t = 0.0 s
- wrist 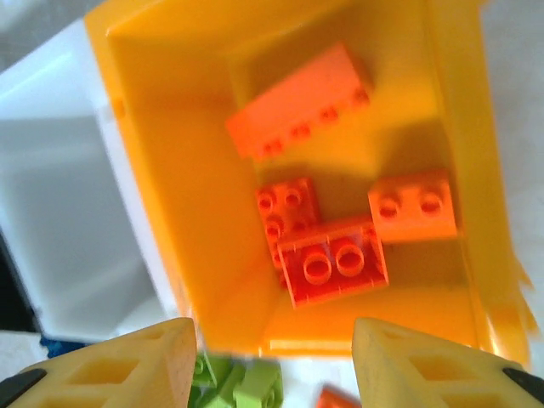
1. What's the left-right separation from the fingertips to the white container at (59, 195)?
left: 134 mm
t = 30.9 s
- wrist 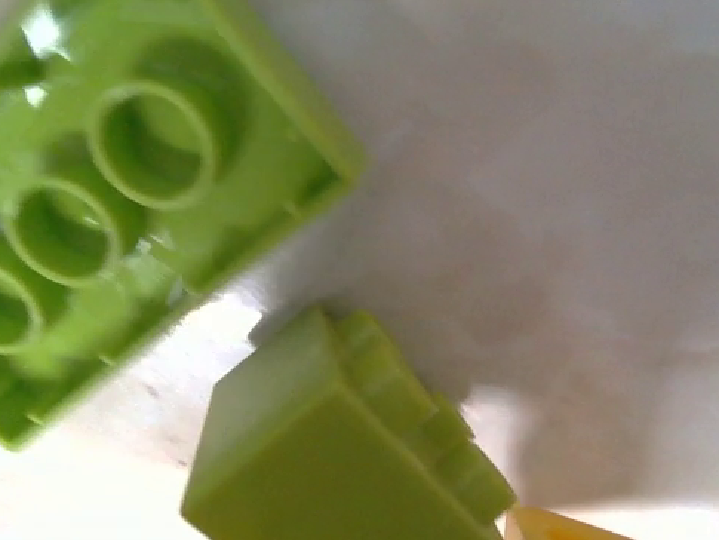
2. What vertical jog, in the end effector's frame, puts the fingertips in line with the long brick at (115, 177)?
up: 59 mm
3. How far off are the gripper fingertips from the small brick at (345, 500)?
41 mm
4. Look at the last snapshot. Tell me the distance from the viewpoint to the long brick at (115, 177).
61 mm
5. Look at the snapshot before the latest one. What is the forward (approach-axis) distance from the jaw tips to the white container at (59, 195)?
123 mm
